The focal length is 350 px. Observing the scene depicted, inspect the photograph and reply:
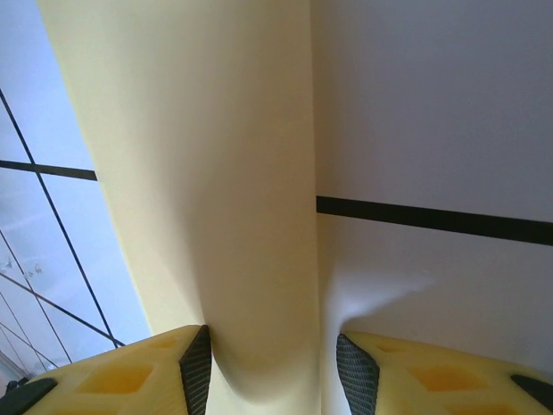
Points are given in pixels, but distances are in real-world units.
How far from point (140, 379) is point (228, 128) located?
0.053m

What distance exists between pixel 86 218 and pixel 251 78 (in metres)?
0.099

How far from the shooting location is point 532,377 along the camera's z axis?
6.1 cm

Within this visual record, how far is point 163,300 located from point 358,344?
0.070 m

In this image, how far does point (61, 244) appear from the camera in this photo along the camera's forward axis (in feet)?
0.515

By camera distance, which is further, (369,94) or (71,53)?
(71,53)

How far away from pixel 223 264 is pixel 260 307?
0.014 meters

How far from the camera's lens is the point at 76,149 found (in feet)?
0.357

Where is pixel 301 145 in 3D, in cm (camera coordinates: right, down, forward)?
(0.4, -1.1, 6.2)

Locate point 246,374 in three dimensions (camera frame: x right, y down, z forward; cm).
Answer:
(-0.9, 5.0, 10.5)

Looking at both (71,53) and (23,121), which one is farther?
(23,121)

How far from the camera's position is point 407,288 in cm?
6.5

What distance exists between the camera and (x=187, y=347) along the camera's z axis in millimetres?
76

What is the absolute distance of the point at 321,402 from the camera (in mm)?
96

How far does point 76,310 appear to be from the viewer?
0.192 meters

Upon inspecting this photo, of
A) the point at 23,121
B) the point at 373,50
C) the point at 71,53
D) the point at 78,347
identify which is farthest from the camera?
the point at 78,347

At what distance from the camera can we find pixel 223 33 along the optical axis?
2.30 inches
